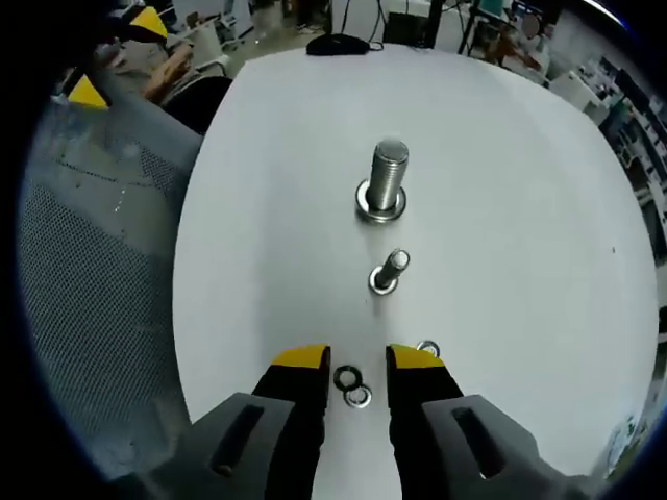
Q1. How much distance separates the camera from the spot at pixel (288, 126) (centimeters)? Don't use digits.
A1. Twenty-one centimetres

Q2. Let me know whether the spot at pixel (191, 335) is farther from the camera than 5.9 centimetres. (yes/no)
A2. Yes

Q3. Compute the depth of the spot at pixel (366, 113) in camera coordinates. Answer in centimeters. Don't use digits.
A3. Twenty-one centimetres

